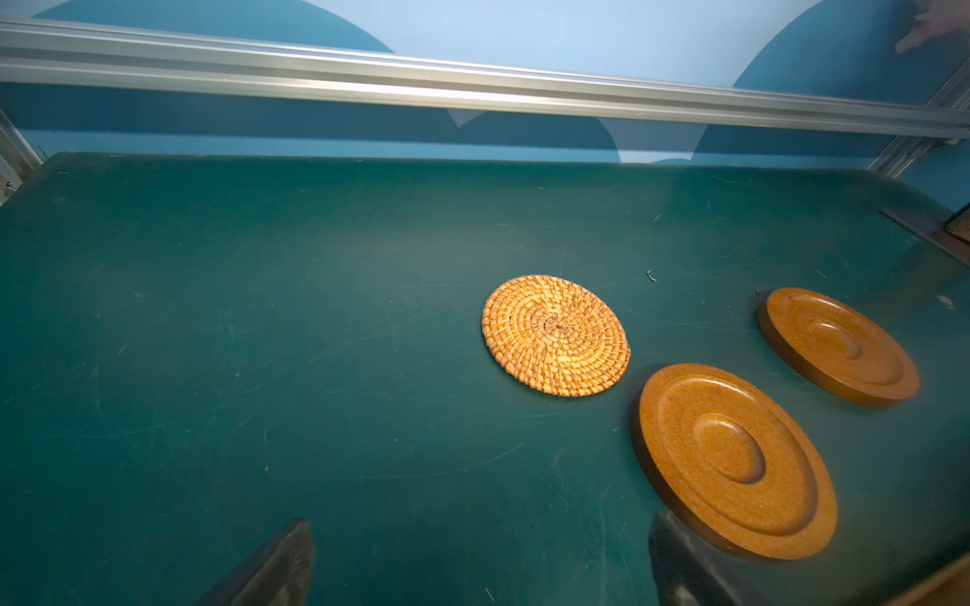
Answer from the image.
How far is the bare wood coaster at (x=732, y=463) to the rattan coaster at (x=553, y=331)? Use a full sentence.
A straight line from the bare wood coaster at (x=732, y=463) to the rattan coaster at (x=553, y=331) would be 11.8 cm long.
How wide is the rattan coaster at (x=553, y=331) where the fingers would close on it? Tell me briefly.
The rattan coaster at (x=553, y=331) is roughly 10.0 cm across.
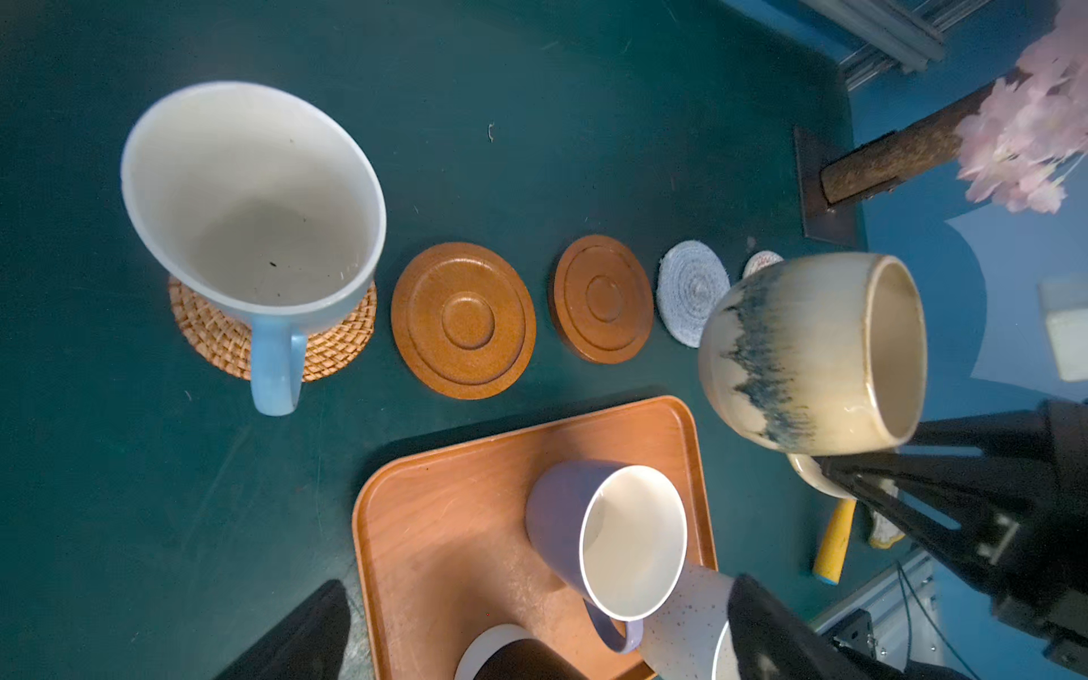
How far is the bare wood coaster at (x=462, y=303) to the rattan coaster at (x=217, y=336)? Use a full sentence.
A straight line from the bare wood coaster at (x=462, y=303) to the rattan coaster at (x=217, y=336) would be 14.3 cm long.
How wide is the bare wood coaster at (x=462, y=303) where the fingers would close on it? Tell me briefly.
The bare wood coaster at (x=462, y=303) is roughly 10.4 cm across.
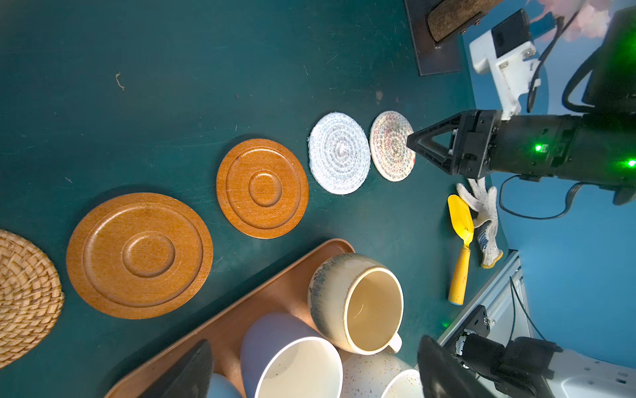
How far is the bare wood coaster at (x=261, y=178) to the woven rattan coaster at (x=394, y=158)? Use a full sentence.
A straight line from the bare wood coaster at (x=261, y=178) to the woven rattan coaster at (x=394, y=158) would be 22.2 cm long.
